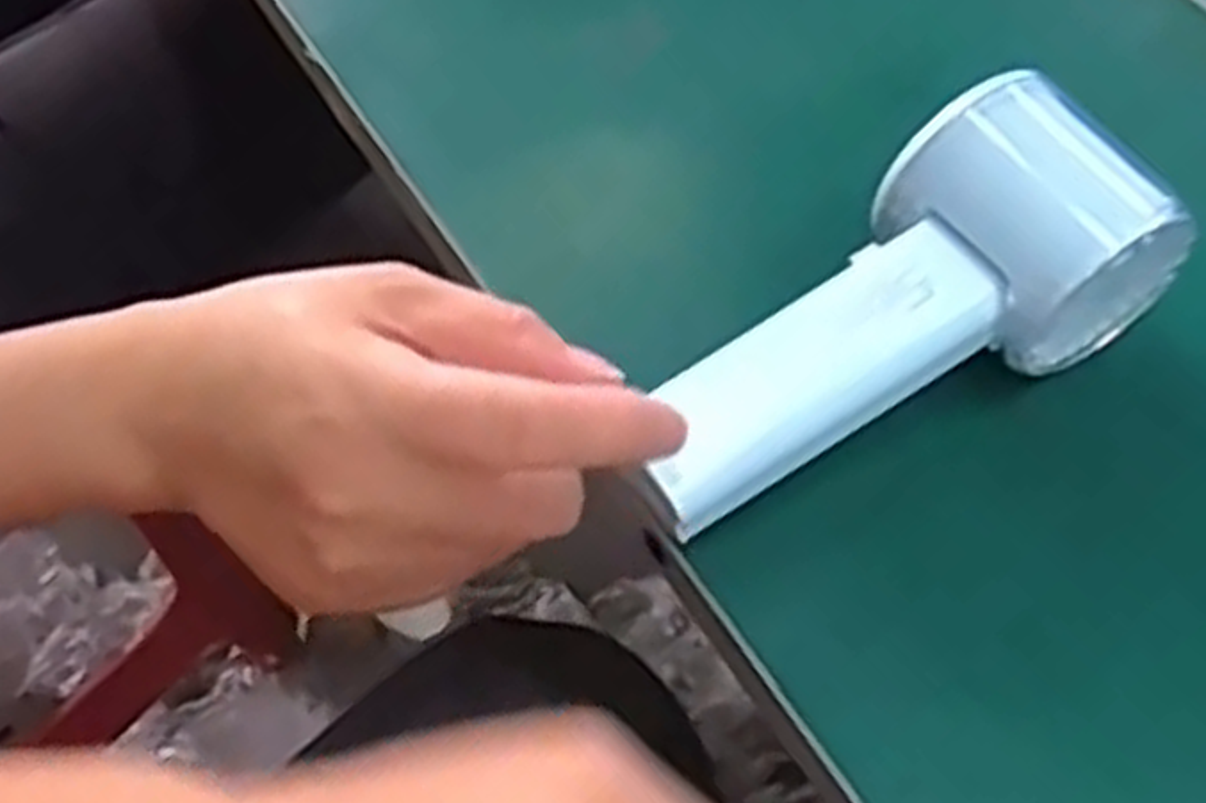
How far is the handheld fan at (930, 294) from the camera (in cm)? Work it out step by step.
Edges: (674, 537), (1094, 121)
True size ≈ 15.1 cm
Size in pixels = √((1094 - 674)² + (537 - 121)²) = 591 px
Focal length ≈ 1360 px
Distance from the camera = focal length × true size / size in pixels = 1360 × 15.1 / 591 = 34.7 cm
